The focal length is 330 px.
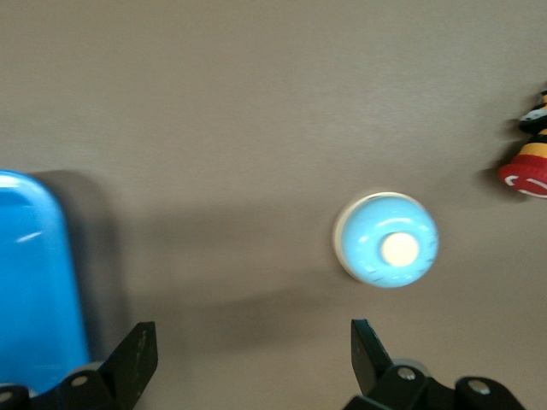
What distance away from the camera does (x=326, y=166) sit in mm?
226

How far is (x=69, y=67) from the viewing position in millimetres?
223

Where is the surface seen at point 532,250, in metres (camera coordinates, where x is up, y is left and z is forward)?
(-0.031, -0.178, 0.228)

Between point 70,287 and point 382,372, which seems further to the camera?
point 70,287

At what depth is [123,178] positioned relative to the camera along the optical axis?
231mm

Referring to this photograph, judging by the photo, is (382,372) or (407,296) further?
(407,296)

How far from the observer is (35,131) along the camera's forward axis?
0.750ft

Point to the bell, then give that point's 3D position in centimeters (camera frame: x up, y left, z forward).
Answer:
(386, 240), at (-2.0, -6.4, 19.0)

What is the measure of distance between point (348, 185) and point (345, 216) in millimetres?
22

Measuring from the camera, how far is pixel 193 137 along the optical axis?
22.6cm

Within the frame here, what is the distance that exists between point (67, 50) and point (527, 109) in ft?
1.020

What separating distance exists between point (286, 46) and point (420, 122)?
0.103m

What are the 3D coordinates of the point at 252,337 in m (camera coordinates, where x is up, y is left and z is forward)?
(-0.096, 0.017, 0.241)

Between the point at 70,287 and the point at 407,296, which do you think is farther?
the point at 407,296

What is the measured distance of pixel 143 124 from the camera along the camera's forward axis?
226 millimetres

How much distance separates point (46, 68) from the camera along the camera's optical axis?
0.734 ft

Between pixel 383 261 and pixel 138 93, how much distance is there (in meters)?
0.193

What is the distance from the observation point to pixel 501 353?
0.779 ft
